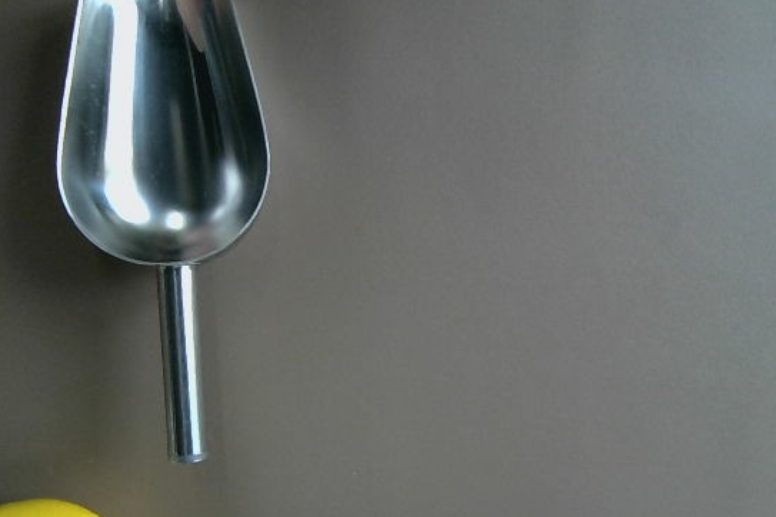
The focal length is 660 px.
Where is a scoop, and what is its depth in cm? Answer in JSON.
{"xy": [163, 154], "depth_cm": 33.3}
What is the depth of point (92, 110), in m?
0.32
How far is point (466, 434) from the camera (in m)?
0.39
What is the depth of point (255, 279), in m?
0.36
